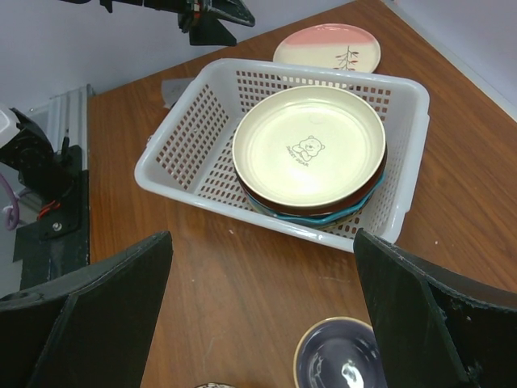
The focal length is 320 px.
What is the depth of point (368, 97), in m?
0.46
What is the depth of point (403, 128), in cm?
43.6
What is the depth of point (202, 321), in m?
0.42
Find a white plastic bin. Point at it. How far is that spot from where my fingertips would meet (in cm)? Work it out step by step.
Where the fingertips would meet: pixel (262, 237), depth ≈ 14.9 cm
White plastic bin: pixel (186, 166), depth ≈ 50.3 cm
Forward = object depth - fingertip depth = 50.3 - 14.9 = 35.4 cm
Right of the fingertips ≈ -12.3 cm
Down from the fingertips ≈ -7.0 cm
Distance = √(forward² + right² + down²) = √(35.4² + (-12.3)² + (-7.0)²) = 38.1 cm
